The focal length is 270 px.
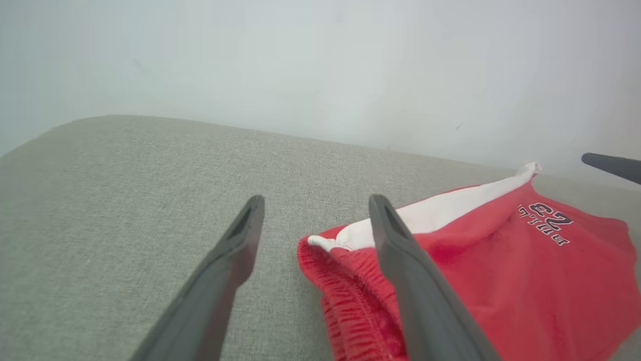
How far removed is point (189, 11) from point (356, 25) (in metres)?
0.258

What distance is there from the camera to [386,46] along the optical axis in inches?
16.96

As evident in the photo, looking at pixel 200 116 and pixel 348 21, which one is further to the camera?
pixel 200 116

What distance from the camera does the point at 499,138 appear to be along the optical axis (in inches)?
20.60

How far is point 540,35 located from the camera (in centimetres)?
42.3

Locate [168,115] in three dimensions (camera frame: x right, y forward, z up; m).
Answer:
(-0.284, 0.482, 0.123)

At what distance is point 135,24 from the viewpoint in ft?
1.328

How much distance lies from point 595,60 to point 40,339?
762mm

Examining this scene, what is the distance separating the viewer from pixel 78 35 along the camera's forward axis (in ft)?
1.339

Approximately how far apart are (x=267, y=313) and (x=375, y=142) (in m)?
0.429

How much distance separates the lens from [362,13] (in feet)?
1.332

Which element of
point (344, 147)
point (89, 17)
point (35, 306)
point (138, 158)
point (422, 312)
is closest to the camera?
point (422, 312)

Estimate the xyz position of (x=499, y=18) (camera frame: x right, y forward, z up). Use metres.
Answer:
(0.279, 0.411, 0.253)

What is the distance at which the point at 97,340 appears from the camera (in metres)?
0.123

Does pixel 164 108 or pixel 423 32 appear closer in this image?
pixel 423 32

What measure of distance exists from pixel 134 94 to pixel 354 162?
0.427 meters

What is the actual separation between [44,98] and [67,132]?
0.304 meters

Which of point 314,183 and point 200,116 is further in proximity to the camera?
point 200,116

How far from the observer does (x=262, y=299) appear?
0.154m

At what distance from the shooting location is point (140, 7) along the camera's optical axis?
393 mm

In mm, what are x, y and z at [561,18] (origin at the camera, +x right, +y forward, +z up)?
(382, 410, 258)

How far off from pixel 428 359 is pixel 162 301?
150 mm

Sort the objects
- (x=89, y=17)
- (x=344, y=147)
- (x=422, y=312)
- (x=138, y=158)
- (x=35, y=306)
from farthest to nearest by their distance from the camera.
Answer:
1. (x=89, y=17)
2. (x=344, y=147)
3. (x=138, y=158)
4. (x=35, y=306)
5. (x=422, y=312)
